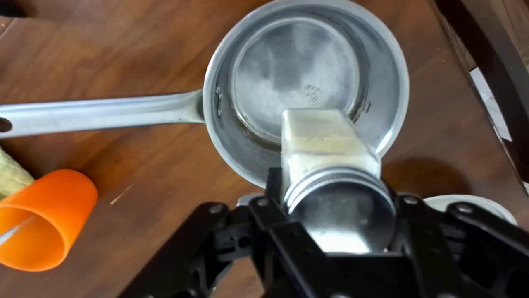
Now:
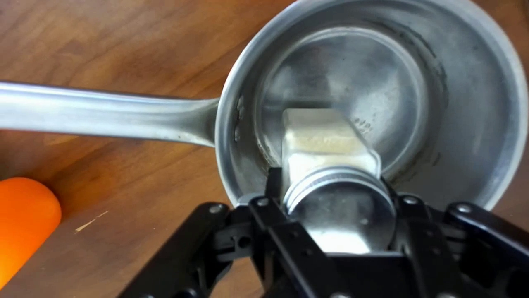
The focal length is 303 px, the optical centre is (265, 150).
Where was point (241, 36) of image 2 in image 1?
[211, 35]
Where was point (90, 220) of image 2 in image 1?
[120, 194]
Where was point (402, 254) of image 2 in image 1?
on the gripper
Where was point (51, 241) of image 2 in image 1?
[92, 215]
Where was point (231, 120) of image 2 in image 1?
[213, 103]
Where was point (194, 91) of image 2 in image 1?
[183, 82]
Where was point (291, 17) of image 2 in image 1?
[240, 29]
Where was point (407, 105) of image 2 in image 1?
[344, 69]
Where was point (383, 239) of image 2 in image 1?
moved
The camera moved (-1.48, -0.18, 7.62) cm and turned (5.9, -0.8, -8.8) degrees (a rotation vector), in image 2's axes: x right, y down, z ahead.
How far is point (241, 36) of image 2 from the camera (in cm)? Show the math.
Same point in image 1: (211, 35)
Lens distortion: small
Without the rotation = (211, 35) rotated by (-5.9, 0.8, 8.8) degrees = (232, 63)
Shift in y = 63 - 36 = 27 px
Pixels from centre = 63 - 150 = -87 px
Depth = (focal length * move down - pixels from centre * move ahead) / shift = (303 * (-0.18) - (-87) * 7.62) / 27 = (-54.54 - (-662.94)) / 27 = 608.4 / 27 = 22.5 cm
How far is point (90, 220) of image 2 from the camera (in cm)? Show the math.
Same point in image 1: (120, 194)
Lens distortion: small
Without the rotation = (120, 194) rotated by (-5.9, 0.8, 8.8) degrees = (115, 203)
Shift in x = 115 - 90 = 25 px
Pixels from centre = 115 - 265 = -150 px
Depth = (focal length * move right - pixels from centre * move ahead) / shift = (303 * (-1.48) - (-150) * 7.62) / 25 = (-448.44 - (-1143)) / 25 = 694.56 / 25 = 27.8 cm
